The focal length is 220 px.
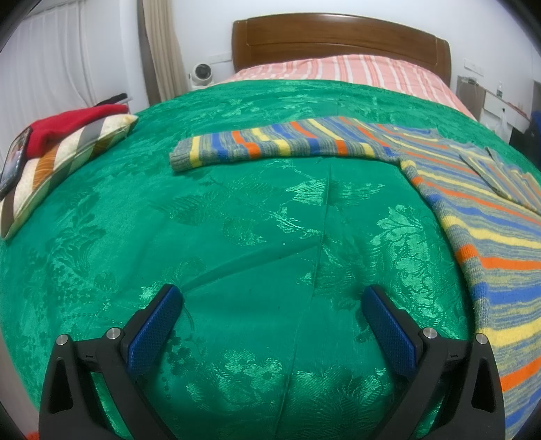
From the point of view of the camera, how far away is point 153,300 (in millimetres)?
78

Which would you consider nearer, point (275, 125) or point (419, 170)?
point (419, 170)

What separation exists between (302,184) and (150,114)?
0.542 m

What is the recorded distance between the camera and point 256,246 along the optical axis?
11.3 cm

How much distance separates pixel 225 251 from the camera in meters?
0.111

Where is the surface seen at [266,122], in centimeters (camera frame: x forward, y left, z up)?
(28.0, 0.5, 13.7)

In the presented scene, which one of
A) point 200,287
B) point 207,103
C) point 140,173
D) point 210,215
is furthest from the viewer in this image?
point 207,103

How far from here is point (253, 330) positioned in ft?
0.258

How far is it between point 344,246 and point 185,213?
10.2cm

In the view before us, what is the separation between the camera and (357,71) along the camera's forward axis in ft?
3.306

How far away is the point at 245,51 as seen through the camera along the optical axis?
4.401 ft

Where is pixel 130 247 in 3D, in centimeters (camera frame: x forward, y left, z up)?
(11.5, 8.9, -1.7)

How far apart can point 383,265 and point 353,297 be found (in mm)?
26

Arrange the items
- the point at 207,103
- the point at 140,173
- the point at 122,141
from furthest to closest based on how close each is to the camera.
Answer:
1. the point at 207,103
2. the point at 122,141
3. the point at 140,173

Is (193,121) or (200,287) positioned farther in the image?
(193,121)

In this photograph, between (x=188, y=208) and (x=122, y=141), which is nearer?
(x=188, y=208)

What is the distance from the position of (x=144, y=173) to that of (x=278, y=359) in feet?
0.684

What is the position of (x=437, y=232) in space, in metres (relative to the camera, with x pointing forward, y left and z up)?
(0.111, -0.112, -0.007)

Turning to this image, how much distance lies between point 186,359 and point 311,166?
0.162 m

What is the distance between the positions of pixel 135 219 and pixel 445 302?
20.2cm

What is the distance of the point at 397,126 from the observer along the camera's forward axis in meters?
0.284

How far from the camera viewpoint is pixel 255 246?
0.113m

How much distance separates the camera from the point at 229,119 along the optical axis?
31.1cm
